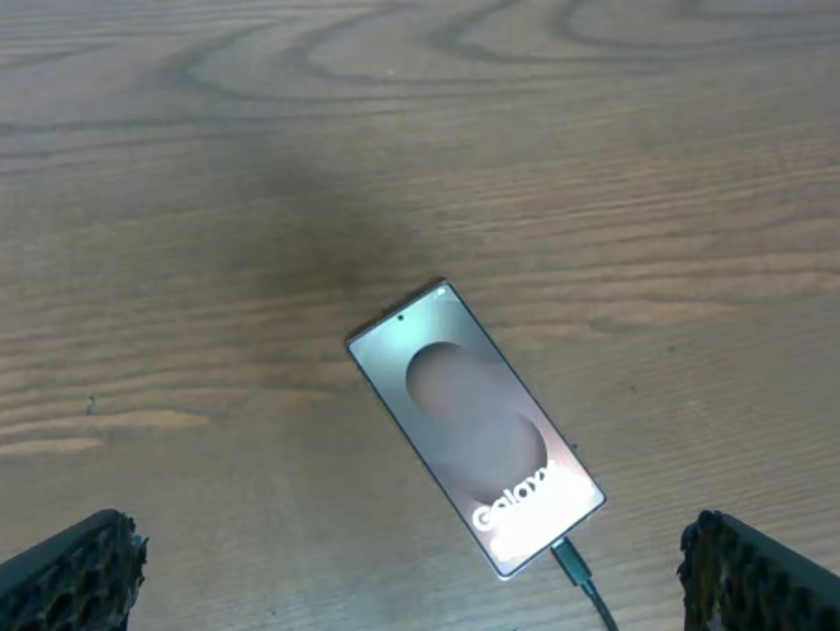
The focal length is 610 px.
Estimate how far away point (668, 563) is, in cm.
34.3
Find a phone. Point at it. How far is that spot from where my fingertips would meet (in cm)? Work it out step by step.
Where the fingertips would meet: pixel (410, 547), depth ≈ 9.5 cm
Phone: pixel (516, 483), depth ≈ 34.4 cm
Ahead = object depth - fingertip depth = 34.4 - 9.5 = 24.9 cm
Right of the fingertips ≈ 5.8 cm
Down from the fingertips ≈ 5.1 cm
Total distance = √(ahead² + right² + down²) = √(24.9² + 5.8² + 5.1²) = 26.1 cm
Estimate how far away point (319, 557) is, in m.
0.333
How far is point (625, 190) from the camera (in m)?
0.418
